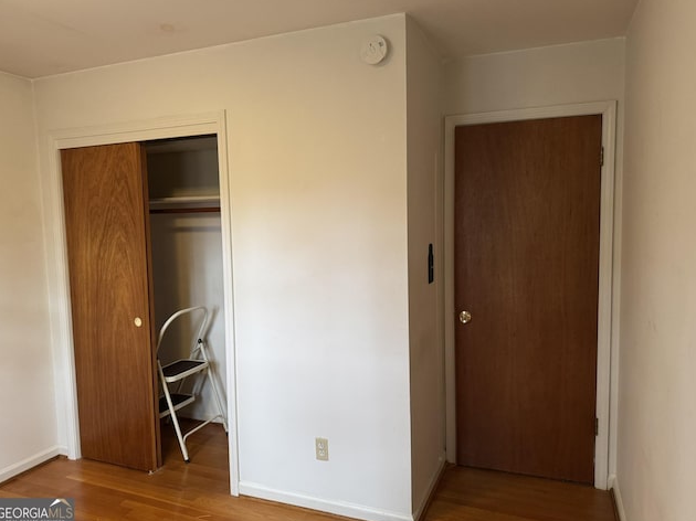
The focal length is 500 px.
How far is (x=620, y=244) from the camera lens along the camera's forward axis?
256cm

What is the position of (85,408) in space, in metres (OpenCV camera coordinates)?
(-1.65, 0.93, 3.13)

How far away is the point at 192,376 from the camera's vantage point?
12.1 ft

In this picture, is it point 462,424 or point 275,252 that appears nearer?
point 275,252

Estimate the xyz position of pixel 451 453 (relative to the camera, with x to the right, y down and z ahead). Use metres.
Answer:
(0.62, 1.16, 2.99)

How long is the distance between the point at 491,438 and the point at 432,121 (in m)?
1.84

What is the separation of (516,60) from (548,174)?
0.64 m

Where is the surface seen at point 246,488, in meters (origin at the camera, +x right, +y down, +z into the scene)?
(-0.54, 1.22, 2.67)

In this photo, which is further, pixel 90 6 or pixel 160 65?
pixel 160 65

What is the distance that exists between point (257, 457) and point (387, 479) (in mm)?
719

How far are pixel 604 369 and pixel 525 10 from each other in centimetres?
184

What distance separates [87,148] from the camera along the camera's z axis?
291 centimetres

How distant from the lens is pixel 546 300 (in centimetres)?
272

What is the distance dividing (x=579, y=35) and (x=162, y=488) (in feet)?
10.7

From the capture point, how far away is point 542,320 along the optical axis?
8.98 ft

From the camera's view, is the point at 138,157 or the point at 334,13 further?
the point at 138,157

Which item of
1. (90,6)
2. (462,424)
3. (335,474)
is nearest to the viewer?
(90,6)

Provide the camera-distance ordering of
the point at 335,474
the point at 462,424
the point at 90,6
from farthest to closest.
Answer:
the point at 462,424 > the point at 335,474 > the point at 90,6

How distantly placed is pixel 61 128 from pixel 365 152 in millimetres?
1940

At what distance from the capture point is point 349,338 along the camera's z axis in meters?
2.37

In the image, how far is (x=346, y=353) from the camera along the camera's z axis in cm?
238

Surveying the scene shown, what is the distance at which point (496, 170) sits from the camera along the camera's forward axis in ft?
8.99

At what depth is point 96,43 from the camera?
7.98ft
